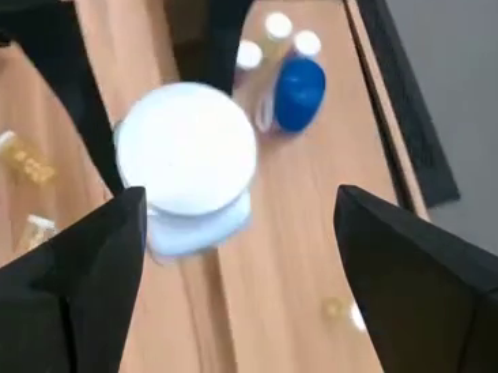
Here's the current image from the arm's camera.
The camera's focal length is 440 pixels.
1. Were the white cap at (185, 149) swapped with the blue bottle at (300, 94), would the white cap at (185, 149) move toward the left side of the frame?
No.
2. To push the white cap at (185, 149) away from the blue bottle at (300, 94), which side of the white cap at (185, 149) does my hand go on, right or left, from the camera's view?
Right.
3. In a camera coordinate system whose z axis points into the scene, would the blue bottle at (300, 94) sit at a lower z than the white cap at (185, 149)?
No.
